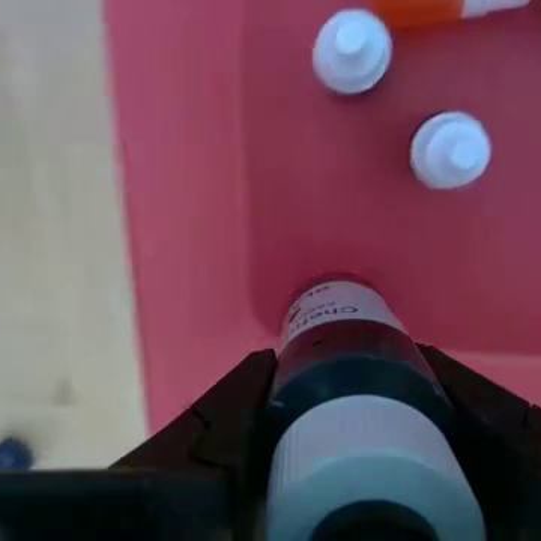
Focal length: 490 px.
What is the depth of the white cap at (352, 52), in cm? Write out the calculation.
Physical size ≈ 1.8 cm
Endpoints: (318, 35), (385, 68)
Size in the image = √((385 - 318)² + (68 - 35)²) = 75 px
Depth = focal length × physical size / size in the image = 490 × 1.8 / 75 = 11.8 cm
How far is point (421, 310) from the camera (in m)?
0.168
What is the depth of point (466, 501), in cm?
6.0
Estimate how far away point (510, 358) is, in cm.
16.9
